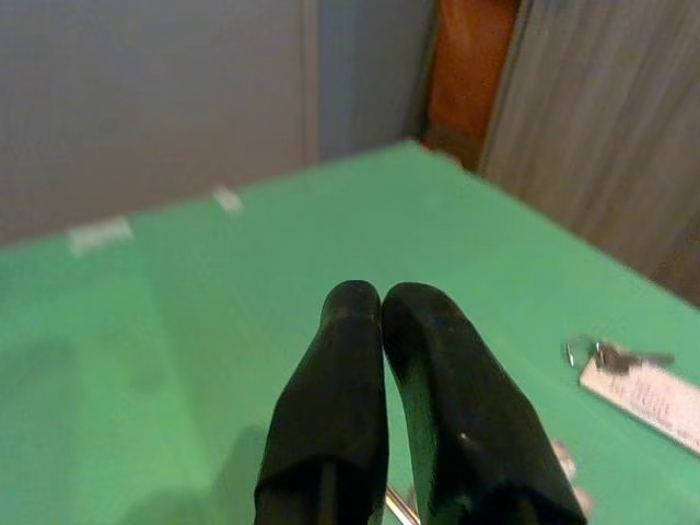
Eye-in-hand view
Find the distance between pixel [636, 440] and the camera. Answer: 24.9 centimeters
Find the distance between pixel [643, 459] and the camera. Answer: 24.1 centimeters
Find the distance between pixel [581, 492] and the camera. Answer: 22.4 centimeters
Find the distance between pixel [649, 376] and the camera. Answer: 27.9 centimeters
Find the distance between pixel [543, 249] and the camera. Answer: 38.4 centimeters
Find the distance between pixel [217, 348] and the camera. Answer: 28.8 centimeters
